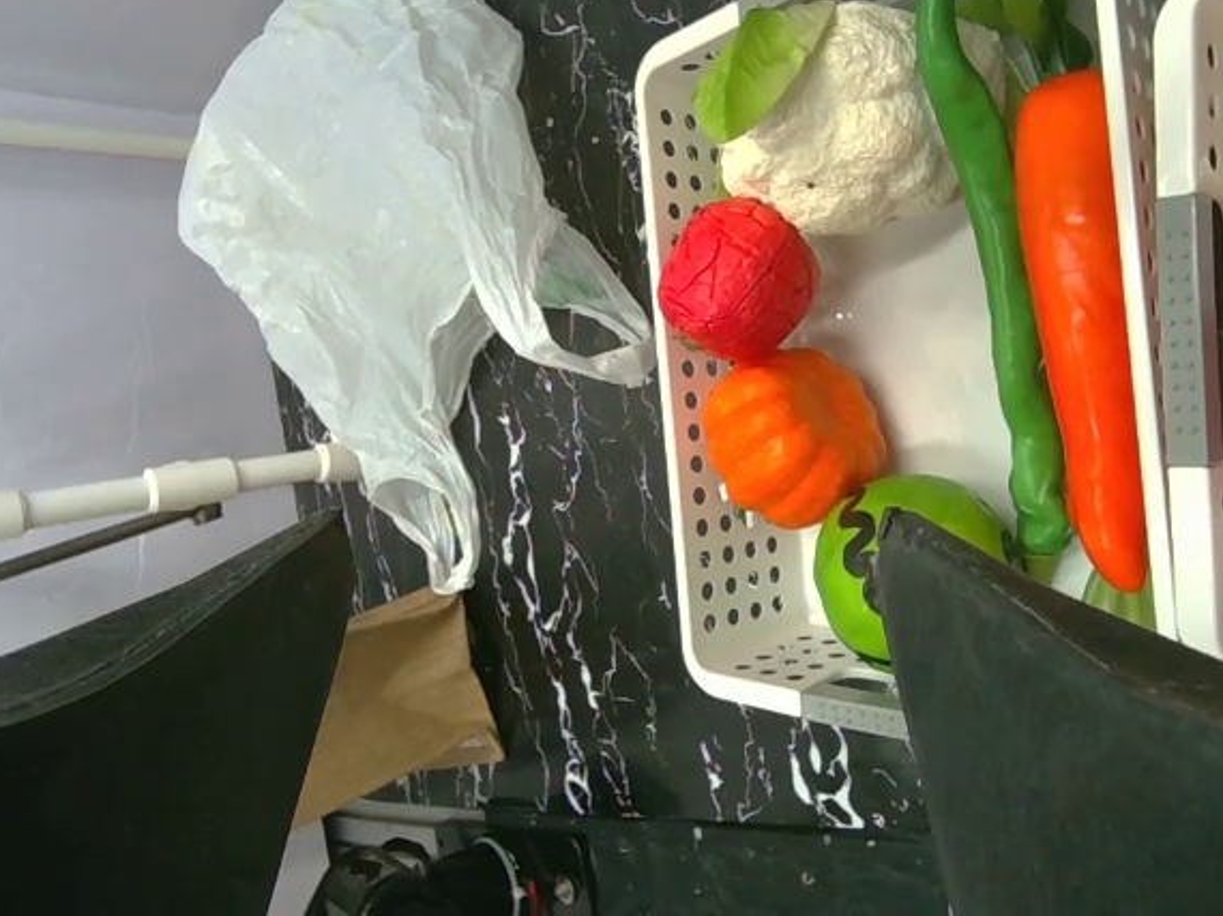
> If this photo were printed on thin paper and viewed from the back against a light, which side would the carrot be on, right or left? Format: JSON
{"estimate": "left"}
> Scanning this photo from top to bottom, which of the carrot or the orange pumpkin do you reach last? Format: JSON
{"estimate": "the orange pumpkin"}
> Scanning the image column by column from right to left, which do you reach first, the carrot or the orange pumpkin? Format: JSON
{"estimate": "the carrot"}
